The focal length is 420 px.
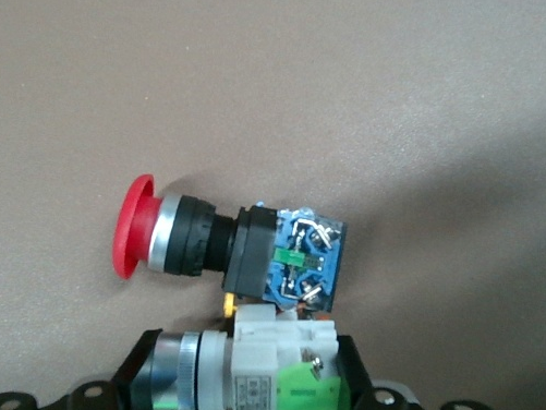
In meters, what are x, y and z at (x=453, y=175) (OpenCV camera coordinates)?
(0.079, -0.013, 0.185)

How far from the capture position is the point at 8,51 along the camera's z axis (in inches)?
7.04

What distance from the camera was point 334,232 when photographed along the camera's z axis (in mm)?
150

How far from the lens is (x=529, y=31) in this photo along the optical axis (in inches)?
7.83

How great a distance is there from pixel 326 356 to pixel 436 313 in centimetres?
6.5

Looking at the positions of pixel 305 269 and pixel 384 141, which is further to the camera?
pixel 384 141

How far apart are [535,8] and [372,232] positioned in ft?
0.450

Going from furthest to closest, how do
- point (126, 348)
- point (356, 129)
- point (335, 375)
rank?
point (356, 129), point (126, 348), point (335, 375)

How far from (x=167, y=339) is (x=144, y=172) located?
7.0 cm

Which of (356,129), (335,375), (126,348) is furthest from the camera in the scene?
(356,129)

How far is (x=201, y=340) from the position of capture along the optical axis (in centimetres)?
14.1

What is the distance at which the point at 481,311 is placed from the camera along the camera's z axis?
176 millimetres

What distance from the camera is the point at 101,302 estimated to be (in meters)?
0.166

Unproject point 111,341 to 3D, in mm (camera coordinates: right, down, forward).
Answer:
(-63, 53, 164)

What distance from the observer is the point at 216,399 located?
0.133 meters

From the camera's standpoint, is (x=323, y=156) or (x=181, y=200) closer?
(x=181, y=200)

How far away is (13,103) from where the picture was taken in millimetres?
176

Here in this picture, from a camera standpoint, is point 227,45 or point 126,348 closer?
point 126,348

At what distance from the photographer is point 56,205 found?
17.1cm

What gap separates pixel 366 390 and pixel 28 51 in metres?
0.186

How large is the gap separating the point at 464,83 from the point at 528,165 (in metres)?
0.046

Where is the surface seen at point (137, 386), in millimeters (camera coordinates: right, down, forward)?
(-42, 57, 130)

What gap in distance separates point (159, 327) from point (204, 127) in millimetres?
84
